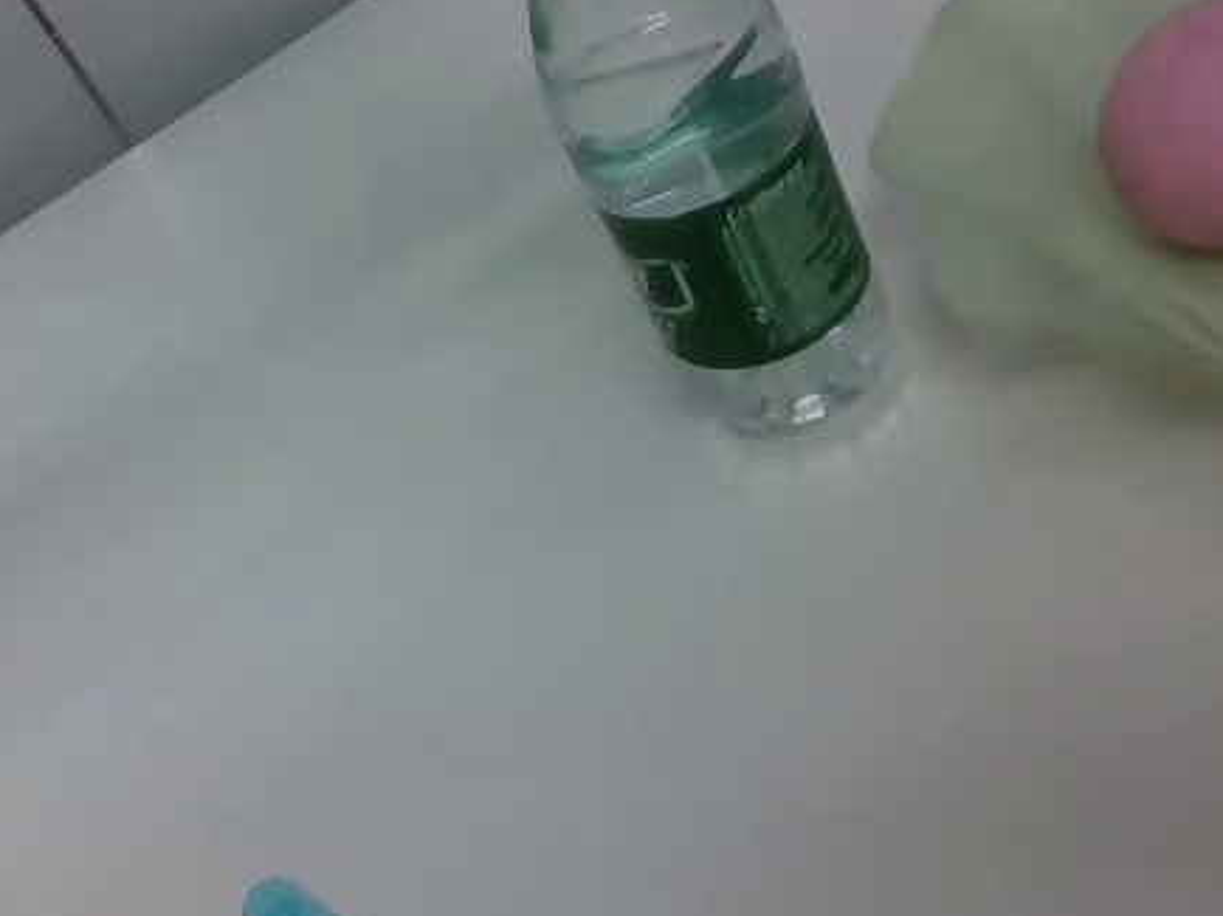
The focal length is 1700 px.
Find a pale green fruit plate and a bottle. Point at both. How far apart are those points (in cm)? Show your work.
Pale green fruit plate: at (987, 133), depth: about 46.7 cm
Bottle: at (674, 88), depth: about 39.8 cm
Difference in the image plane: about 9.3 cm
Depth difference = 46.7 - 39.8 = 6.9 cm
Straight-line distance = sqrt(difference in the image plane^2 + depth difference^2) = sqrt(9.3^2 + 6.9^2) = 11.6 cm
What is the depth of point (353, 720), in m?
0.46
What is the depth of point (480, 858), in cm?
41.1
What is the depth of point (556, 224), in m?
0.60
